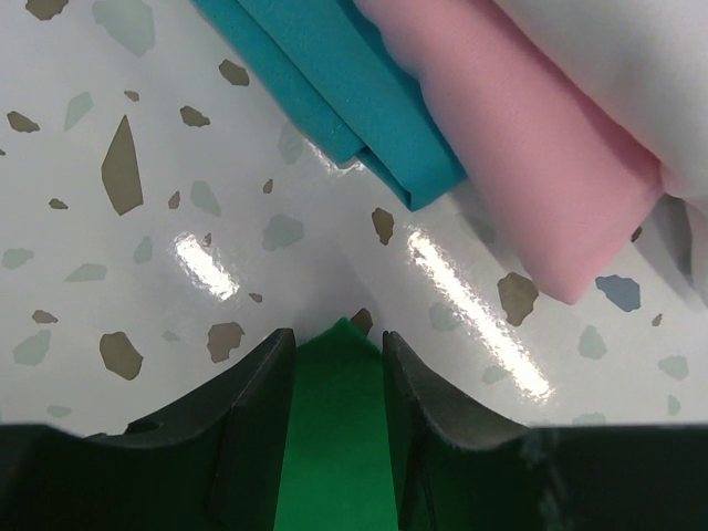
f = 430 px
more distant: the folded teal t-shirt at column 343, row 100 or the point at column 502, row 23	folded teal t-shirt at column 343, row 100
more distant: the point at column 335, row 322 or the point at column 688, row 25	point at column 335, row 322
more distant: the point at column 664, row 237 or the point at column 401, row 40	point at column 664, row 237
distance between the folded teal t-shirt at column 343, row 100 and the point at column 48, row 299 (cm)	12.8
depth of the point at column 48, row 299 (cm)	15.5
viewer distance to the point at column 24, row 105 (cm)	14.4
